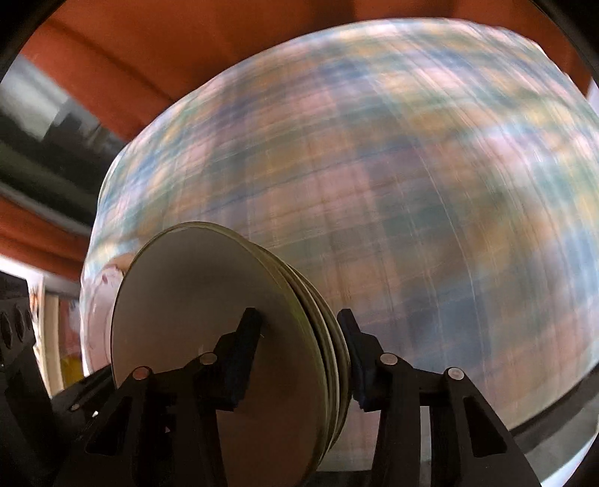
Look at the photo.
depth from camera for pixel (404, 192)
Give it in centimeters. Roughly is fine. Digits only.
16
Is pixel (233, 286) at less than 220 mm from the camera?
yes
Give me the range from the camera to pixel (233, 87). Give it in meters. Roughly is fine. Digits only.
0.30
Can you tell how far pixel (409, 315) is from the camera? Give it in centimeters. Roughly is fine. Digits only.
14
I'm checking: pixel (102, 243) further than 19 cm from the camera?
yes
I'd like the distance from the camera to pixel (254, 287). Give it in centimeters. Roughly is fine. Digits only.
11
